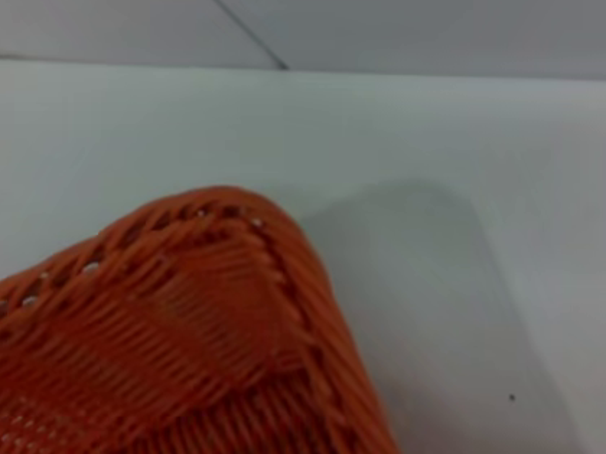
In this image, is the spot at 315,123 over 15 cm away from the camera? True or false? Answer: True
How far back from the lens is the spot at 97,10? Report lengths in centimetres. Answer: 37.7 cm
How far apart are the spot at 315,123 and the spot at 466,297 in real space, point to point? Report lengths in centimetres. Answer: 10.3 cm
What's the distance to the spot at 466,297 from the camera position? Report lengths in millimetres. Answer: 331 mm
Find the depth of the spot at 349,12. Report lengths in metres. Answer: 0.329 m
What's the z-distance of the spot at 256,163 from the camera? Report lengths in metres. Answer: 0.384 m
